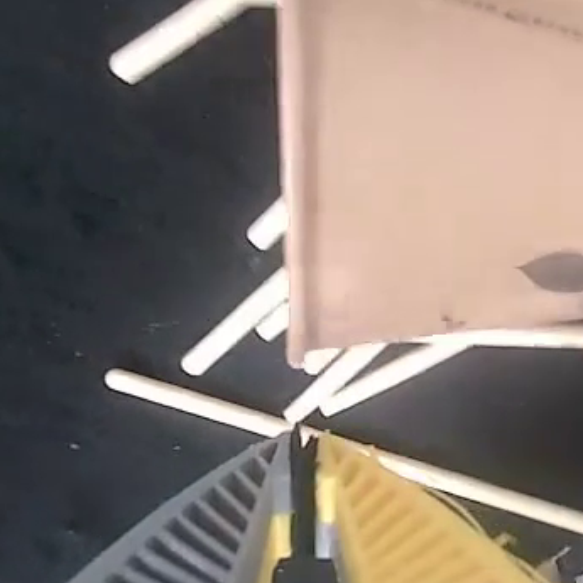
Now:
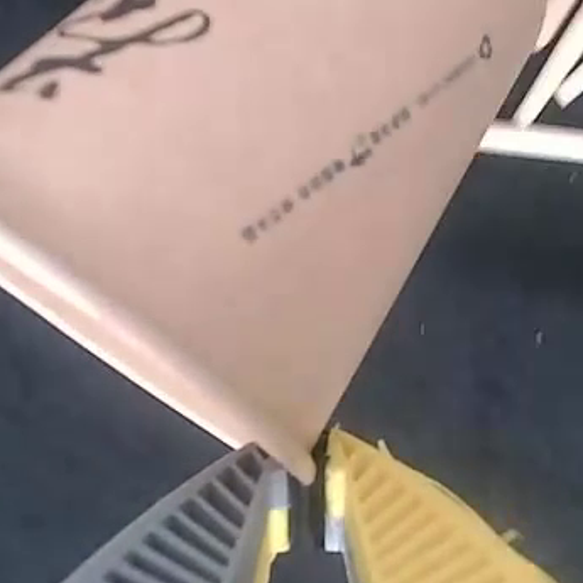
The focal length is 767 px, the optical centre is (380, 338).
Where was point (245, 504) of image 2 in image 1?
on the gripper
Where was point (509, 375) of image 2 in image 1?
hidden
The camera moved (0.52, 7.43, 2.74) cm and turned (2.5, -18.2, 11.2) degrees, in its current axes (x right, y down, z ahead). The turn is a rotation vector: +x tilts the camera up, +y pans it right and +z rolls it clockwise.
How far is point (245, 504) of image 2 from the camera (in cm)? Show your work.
In image 1: it moves with the camera, so can't triangulate
Estimated depth ~ 11.0 cm
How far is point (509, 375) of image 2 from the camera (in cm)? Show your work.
In image 1: hidden, so can't triangulate
Estimated depth ~ 20.6 cm
